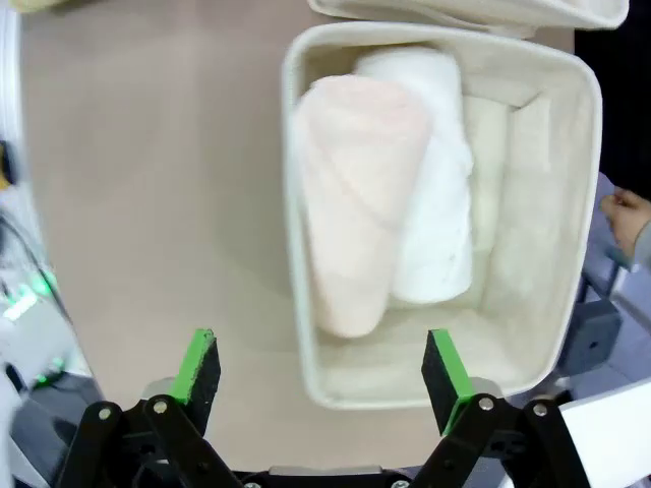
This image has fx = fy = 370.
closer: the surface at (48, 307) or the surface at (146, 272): The surface at (146, 272).
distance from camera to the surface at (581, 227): 9.5 inches.
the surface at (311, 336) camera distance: 10.0 inches.
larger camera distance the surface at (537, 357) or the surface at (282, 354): The surface at (282, 354).
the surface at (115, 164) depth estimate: 12.5 inches.
